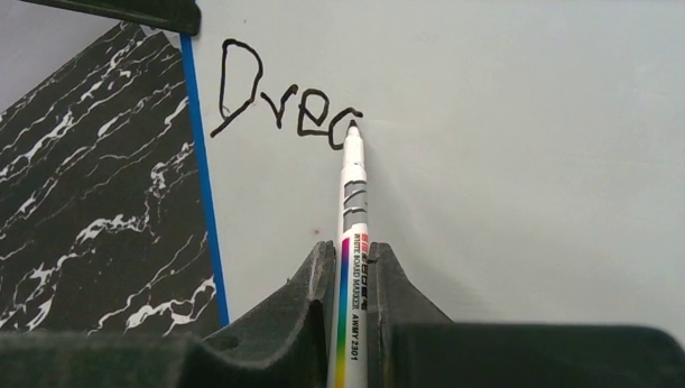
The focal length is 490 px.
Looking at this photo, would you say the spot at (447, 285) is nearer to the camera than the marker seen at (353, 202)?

No

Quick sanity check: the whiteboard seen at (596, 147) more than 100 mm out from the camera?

Yes

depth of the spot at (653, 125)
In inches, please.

6.2 in

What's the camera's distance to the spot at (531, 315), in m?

0.202 m

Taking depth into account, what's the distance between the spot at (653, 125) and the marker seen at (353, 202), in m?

0.105 m

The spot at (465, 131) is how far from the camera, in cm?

18.6 cm

